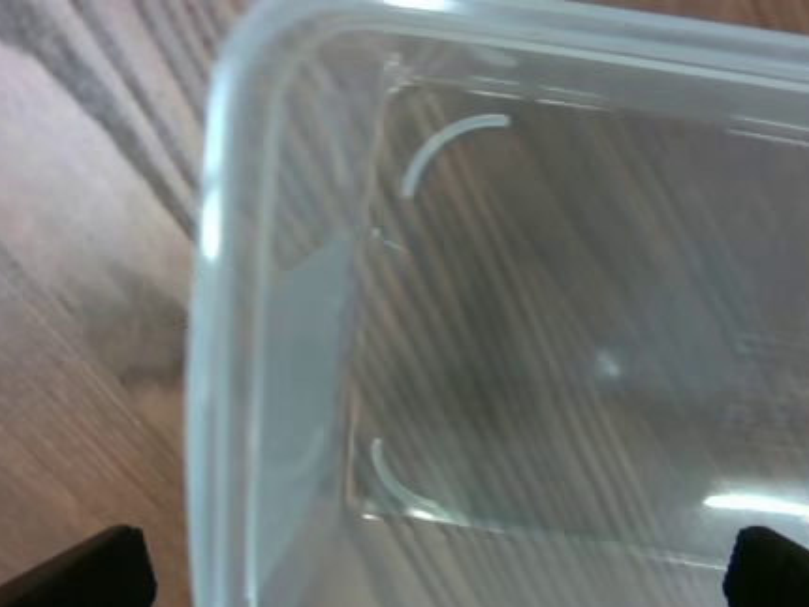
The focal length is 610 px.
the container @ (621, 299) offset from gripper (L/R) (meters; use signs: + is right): +0.059
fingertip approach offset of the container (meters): 0.117
